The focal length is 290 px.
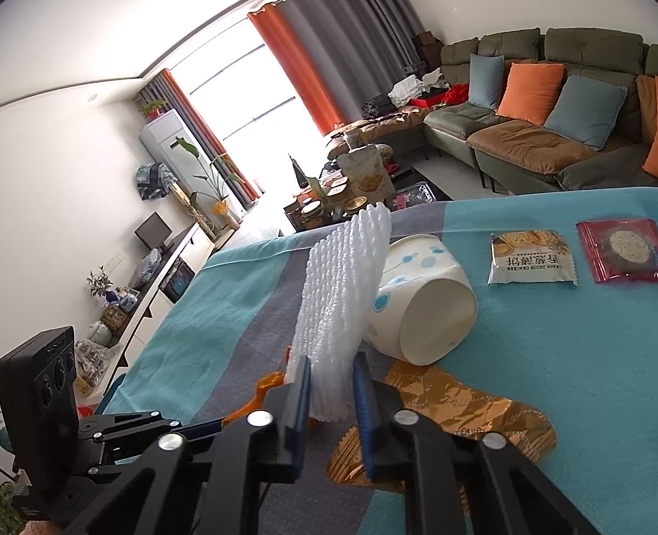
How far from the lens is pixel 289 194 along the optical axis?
3163 millimetres

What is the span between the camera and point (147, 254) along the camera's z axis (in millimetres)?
2372

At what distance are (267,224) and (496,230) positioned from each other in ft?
8.77

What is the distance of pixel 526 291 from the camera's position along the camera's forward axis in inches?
5.75

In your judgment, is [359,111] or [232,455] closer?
[232,455]

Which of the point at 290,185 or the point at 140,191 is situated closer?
the point at 140,191

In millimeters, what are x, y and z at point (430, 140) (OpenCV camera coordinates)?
(754, -969, 1949)

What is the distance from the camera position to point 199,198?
119.51 inches

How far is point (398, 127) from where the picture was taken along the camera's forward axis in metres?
2.01

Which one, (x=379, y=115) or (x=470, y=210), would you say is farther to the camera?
(x=379, y=115)

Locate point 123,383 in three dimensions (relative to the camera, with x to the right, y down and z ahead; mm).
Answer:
(-271, 145, 291)

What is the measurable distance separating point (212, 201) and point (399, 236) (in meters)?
3.28

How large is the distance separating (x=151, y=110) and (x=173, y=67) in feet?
2.25

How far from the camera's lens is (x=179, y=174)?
9.417 feet

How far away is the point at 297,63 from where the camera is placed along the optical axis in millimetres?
2731

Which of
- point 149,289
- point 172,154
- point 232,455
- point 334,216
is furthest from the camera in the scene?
point 172,154

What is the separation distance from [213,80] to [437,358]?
400.7 cm

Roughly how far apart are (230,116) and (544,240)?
388.4cm

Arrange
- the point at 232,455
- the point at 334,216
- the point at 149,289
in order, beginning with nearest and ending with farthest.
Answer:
the point at 232,455 < the point at 334,216 < the point at 149,289

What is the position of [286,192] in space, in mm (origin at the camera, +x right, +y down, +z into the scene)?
(-487, -871, 3265)

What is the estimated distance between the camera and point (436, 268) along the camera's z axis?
13.4cm

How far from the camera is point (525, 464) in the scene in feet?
0.17

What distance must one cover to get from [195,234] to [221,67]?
2.19 metres
